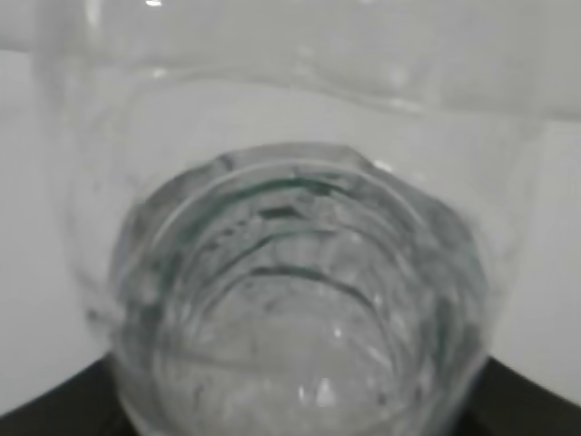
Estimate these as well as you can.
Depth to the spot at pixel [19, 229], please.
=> approximately 24.5 cm
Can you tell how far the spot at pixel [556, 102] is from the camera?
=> approximately 35.4 cm
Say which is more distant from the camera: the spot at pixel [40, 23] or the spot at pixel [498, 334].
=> the spot at pixel [40, 23]
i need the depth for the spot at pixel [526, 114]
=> approximately 35.0 cm
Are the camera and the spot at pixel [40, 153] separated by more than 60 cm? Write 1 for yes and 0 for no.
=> 0
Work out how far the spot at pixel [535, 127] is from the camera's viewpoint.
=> approximately 33.2 cm
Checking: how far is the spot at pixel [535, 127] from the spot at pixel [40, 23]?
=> approximately 46.8 cm
